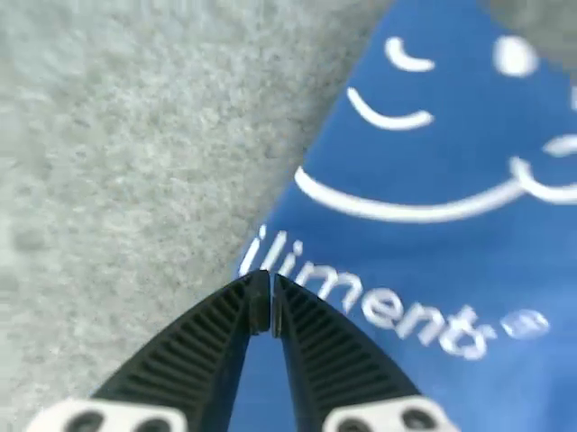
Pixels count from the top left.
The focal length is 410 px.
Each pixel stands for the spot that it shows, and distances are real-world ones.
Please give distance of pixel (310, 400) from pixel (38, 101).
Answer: 0.125 meters
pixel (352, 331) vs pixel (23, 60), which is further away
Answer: Pixel (23, 60)
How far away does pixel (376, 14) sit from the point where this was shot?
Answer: 0.120 meters
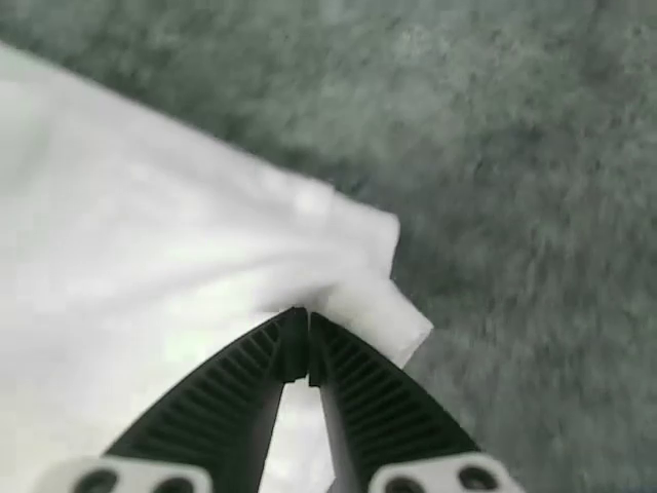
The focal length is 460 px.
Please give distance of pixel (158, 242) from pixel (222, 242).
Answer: 0.018 meters
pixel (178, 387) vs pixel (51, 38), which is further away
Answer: Pixel (51, 38)
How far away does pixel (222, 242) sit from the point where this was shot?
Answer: 0.130 meters
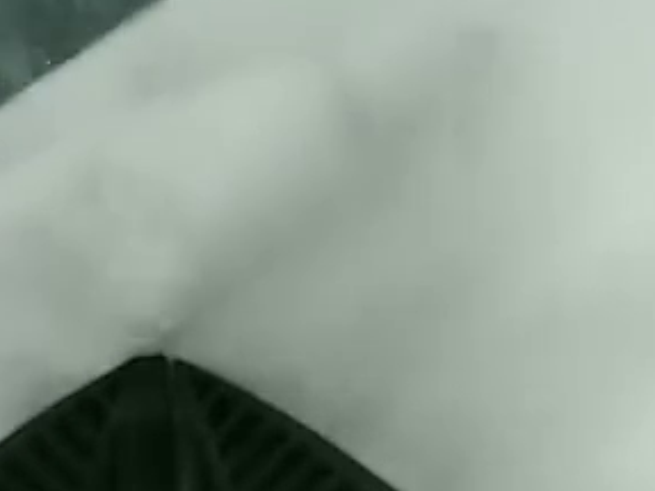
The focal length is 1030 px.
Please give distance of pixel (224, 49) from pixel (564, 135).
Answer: 0.041 meters
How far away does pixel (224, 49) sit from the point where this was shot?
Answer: 0.119 meters
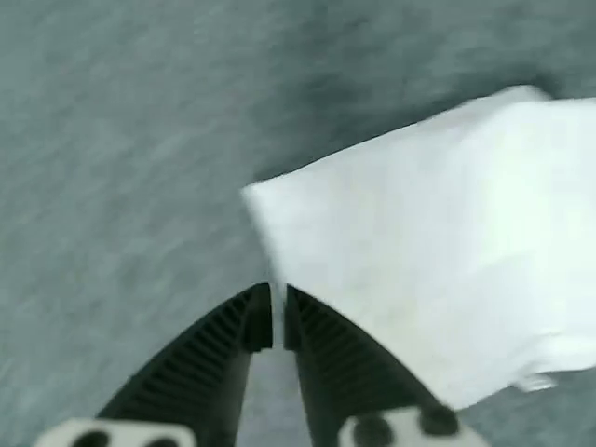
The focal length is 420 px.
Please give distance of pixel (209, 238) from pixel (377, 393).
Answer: 0.185 meters
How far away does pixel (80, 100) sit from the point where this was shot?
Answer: 0.263 meters
